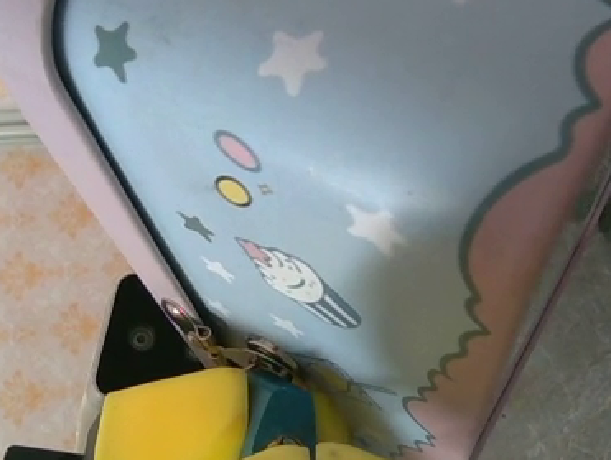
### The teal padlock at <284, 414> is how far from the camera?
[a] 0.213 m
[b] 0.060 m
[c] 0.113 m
[c]

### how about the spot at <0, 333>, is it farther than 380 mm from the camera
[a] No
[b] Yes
[b]

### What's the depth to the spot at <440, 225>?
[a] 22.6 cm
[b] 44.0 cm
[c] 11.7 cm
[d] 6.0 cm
[d]

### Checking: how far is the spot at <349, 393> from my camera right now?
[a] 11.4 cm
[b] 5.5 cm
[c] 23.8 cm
[a]

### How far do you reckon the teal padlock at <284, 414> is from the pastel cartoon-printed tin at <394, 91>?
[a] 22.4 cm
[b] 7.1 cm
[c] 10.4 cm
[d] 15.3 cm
[b]

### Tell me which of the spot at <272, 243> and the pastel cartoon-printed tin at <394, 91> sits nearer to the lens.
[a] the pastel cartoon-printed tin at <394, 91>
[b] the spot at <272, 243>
[a]

